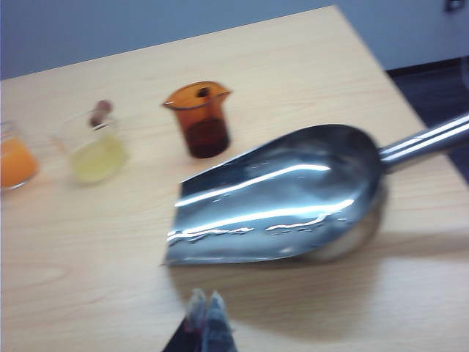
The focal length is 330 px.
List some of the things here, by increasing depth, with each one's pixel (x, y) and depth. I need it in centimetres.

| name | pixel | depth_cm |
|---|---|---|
| metal scoop | [317, 190] | 26.1 |
| amber glass beaker | [197, 107] | 31.3 |
| clear glass cup | [94, 149] | 36.3 |
| glass of orange liquid | [18, 165] | 38.1 |

